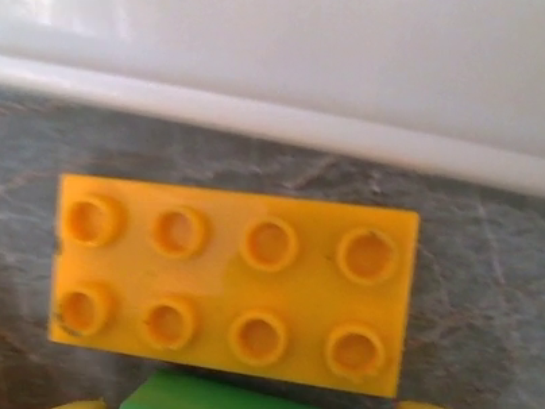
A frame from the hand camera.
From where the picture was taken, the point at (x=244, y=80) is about 6.4 cm away.
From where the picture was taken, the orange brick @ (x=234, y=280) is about 9.1 cm away.
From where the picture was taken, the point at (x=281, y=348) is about 8.8 cm away.
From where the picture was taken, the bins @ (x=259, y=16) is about 5.7 cm away.
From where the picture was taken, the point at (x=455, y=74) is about 5.7 cm away.
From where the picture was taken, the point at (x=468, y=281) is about 9.5 cm away.
